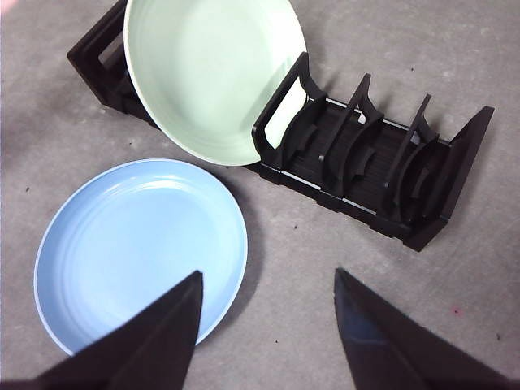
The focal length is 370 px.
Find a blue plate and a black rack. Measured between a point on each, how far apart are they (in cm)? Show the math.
Blue plate: at (152, 221), depth ~ 37.4 cm
Black rack: at (379, 171), depth ~ 37.7 cm
Difference across the image ~ 23.9 cm
Depth difference = 37.7 - 37.4 = 0.3 cm
Distance = sqrt(difference across the image**2 + depth difference**2) = sqrt(23.9**2 + 0.3**2) = 23.9 cm
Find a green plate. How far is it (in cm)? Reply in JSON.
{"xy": [208, 61], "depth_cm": 35.8}
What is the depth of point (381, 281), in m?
0.336
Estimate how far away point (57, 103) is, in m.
0.456
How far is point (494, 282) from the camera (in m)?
0.328
